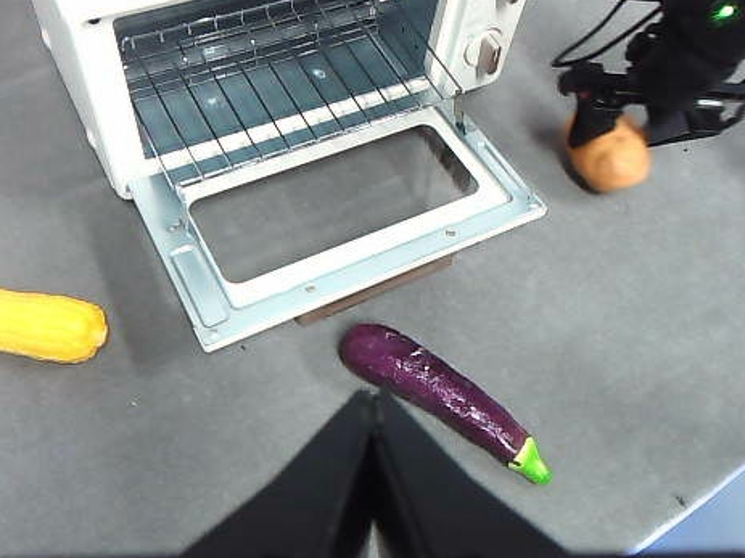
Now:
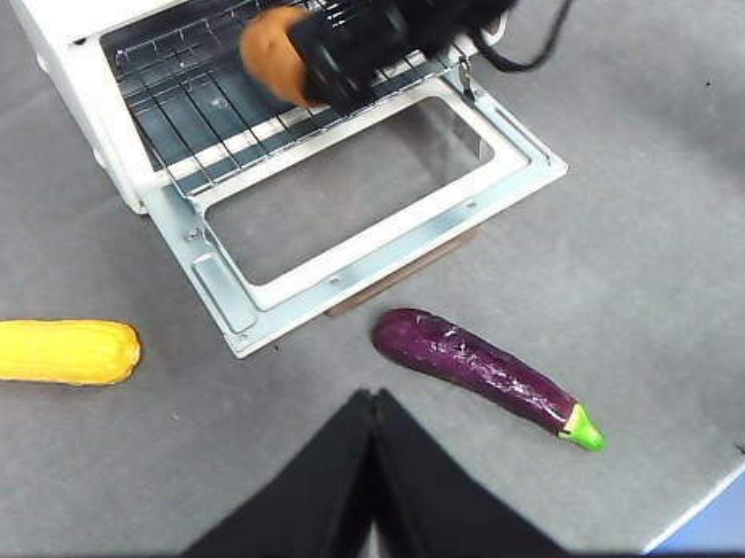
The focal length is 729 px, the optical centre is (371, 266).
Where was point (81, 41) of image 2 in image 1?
[95, 20]
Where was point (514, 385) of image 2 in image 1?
[471, 411]
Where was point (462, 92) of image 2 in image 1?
[454, 124]
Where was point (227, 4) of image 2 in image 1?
[238, 7]
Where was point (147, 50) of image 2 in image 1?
[153, 40]
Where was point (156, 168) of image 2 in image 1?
[148, 155]
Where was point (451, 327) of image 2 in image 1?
[417, 347]
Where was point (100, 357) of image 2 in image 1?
[66, 334]
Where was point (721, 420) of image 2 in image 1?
[663, 470]
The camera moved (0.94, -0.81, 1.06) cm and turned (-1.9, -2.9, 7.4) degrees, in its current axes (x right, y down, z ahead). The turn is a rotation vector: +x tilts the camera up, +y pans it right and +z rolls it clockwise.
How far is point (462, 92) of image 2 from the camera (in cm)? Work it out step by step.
In image 1: (454, 124)
Lens distortion: small
Corrected for the turn = (454, 124) rotated by (1.9, 2.9, -7.4) degrees = (471, 86)
Shift in x = 471 − 462 = 9 px, too small to triangulate
Depth ≈ 61.6 cm
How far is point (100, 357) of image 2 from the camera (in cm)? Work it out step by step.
In image 1: (66, 334)
Lens distortion: small
Corrected for the turn = (66, 334) rotated by (1.9, 2.9, -7.4) degrees = (119, 344)
Shift in x = 119 − 100 = 19 px
Pixels from centre = 119 − 371 = -252 px
Depth = (focal length × move right − pixels from centre × move ahead) / shift = (729 × 0.94 − (-252) × 1.06) / 19 = (685.26 − (-267.12)) / 19 = 952.38 / 19 = 50.1 cm
